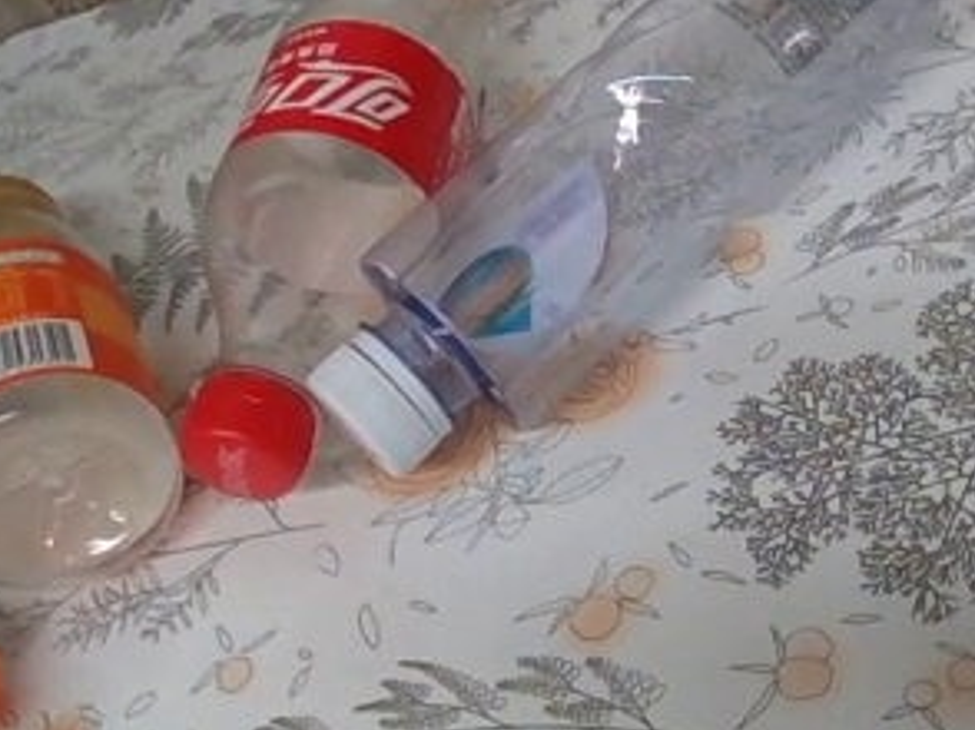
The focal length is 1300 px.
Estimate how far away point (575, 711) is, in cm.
26.3
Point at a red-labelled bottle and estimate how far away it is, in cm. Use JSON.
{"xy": [363, 114], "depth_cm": 33.1}
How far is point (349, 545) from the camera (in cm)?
31.4
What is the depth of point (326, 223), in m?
0.324
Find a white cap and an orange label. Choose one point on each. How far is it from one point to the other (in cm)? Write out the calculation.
White cap: pixel (363, 383), depth ~ 28.7 cm
Orange label: pixel (31, 306), depth ~ 32.5 cm
Gap in the image plane ~ 9.2 cm
Depth gap = 32.5 - 28.7 = 3.8 cm
Straight-line distance = sqrt(gap in the image plane**2 + depth gap**2) = sqrt(9.2**2 + 3.8**2) = 10.0 cm
